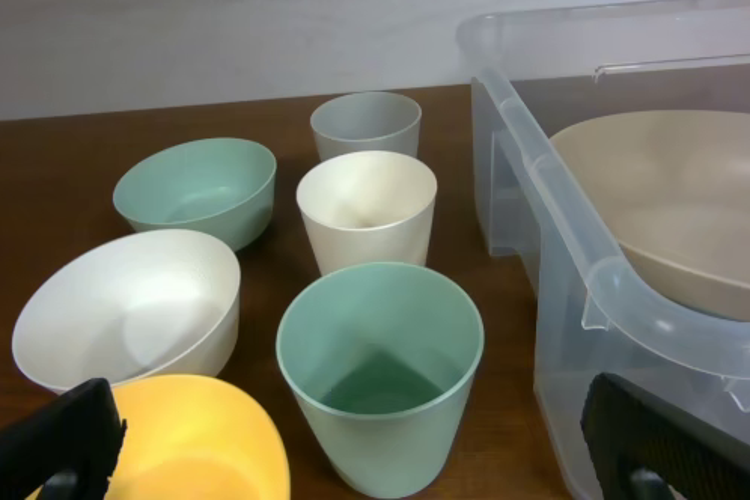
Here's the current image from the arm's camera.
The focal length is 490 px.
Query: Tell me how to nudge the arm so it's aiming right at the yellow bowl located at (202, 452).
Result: Move 7.4 centimeters to the left and 12.6 centimeters down to align with the yellow bowl located at (202, 452).
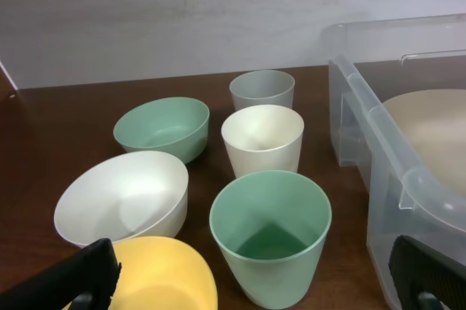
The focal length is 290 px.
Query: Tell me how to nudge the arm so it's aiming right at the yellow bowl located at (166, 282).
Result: Move 7.4 centimeters to the left and 12.6 centimeters down to align with the yellow bowl located at (166, 282).
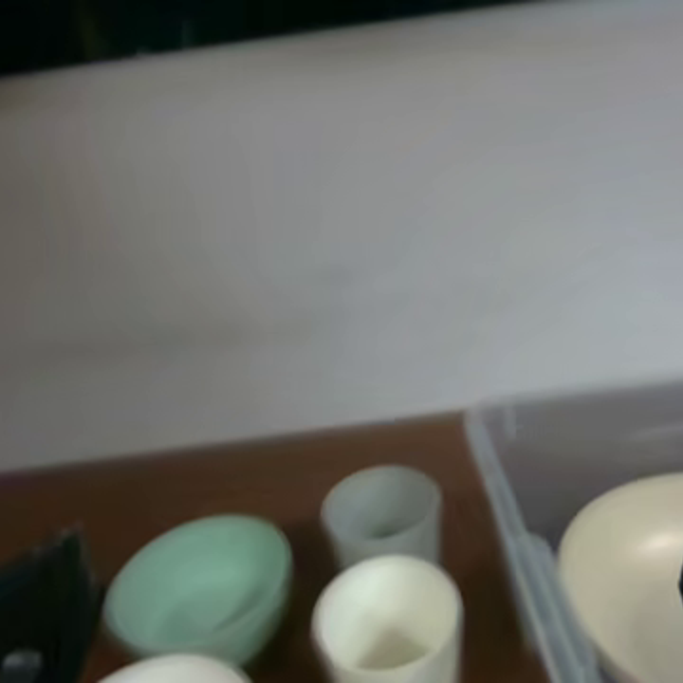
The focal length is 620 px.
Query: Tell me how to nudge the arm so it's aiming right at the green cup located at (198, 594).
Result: Move 14.9 centimeters to the left and 30.0 centimeters down to align with the green cup located at (198, 594).
